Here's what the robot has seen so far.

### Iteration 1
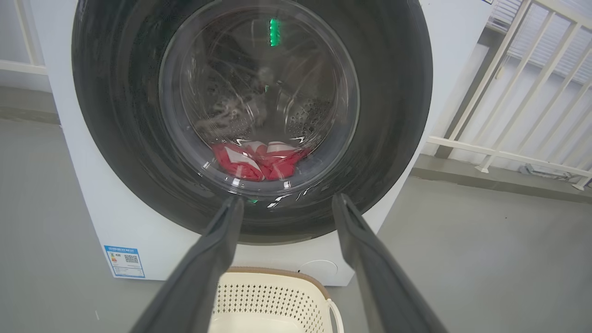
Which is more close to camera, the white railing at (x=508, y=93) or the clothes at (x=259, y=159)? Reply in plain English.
The clothes sits closer.

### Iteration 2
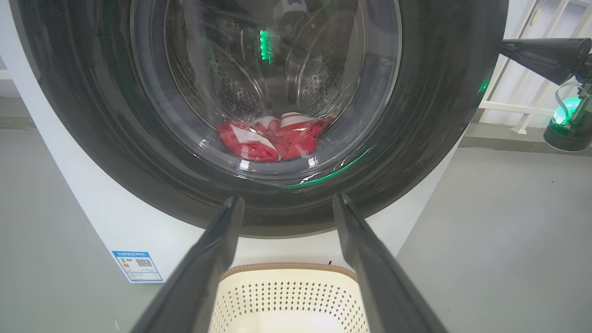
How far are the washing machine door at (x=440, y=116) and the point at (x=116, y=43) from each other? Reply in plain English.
Around 36.4 centimeters.
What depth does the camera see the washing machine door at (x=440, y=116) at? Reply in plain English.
It's roughly 26.3 centimeters from the lens.

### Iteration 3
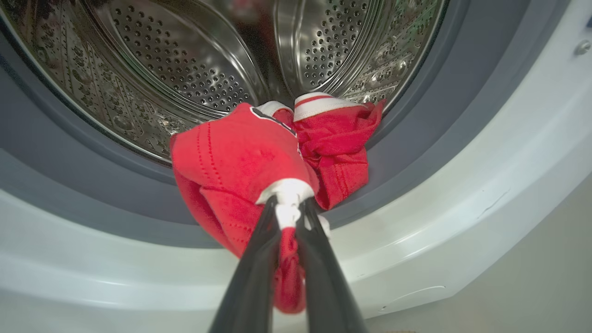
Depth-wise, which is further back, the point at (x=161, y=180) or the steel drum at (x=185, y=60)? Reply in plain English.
The steel drum at (x=185, y=60) is the farther one.
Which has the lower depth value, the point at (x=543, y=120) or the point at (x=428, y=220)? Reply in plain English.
It looks like the point at (x=543, y=120) is nearer.

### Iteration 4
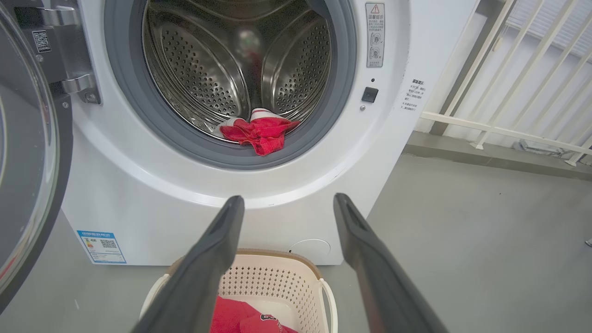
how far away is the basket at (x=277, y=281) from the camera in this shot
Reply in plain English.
Roughly 47.4 centimeters from the viewpoint.
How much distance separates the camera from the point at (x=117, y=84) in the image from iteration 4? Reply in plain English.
Estimated at 29.0 centimeters.
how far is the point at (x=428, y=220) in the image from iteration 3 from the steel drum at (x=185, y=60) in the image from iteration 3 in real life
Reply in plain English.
Just about 44.7 centimeters.

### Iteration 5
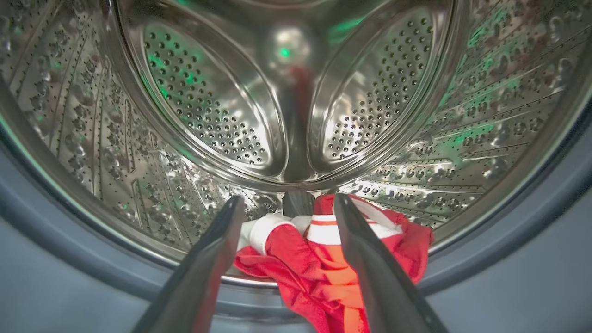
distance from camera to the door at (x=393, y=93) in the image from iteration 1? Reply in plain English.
Somewhere near 31.2 centimeters.
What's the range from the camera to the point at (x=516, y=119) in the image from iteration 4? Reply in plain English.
It's about 143.1 centimeters away.
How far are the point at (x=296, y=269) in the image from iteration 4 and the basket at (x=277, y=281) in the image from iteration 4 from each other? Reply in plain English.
Straight line: 5.9 centimeters.
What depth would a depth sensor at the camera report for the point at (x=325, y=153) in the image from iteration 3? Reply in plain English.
The camera is 18.7 centimeters from the point at (x=325, y=153) in the image from iteration 3.
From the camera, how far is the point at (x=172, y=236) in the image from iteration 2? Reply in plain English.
Depth: 38.5 centimeters.
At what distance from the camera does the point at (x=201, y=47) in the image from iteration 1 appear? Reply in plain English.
Around 32.1 centimeters.
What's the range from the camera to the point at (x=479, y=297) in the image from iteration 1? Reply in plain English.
Approximately 66.3 centimeters.
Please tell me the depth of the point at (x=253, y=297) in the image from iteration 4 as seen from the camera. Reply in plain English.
I'd estimate 48.0 centimeters.
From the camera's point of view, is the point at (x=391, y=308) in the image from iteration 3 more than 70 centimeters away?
No.
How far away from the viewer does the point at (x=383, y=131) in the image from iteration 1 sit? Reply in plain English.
I'd say 34.1 centimeters.
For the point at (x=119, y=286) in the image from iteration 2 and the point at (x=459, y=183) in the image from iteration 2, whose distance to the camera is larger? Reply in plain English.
The point at (x=459, y=183) in the image from iteration 2.
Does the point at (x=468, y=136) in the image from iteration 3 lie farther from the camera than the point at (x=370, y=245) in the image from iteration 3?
No.
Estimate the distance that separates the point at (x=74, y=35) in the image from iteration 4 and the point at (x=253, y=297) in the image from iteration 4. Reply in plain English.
My estimate is 52.8 centimeters.
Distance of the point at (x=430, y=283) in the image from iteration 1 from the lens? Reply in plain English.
Looks like 67.7 centimeters.
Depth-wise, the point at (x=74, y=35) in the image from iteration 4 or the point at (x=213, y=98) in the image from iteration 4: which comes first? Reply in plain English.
It's the point at (x=74, y=35) in the image from iteration 4.
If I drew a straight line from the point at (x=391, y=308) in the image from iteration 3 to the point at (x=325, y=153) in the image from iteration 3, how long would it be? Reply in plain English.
About 30.8 centimeters apart.
